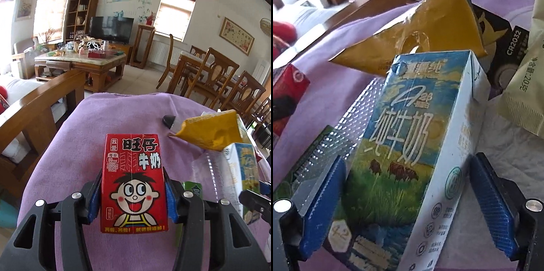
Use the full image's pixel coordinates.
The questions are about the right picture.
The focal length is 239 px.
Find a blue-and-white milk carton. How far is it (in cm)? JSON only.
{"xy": [408, 152], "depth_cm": 10.0}
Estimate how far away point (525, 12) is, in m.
0.228
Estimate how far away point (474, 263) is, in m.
0.103
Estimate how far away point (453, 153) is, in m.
0.102
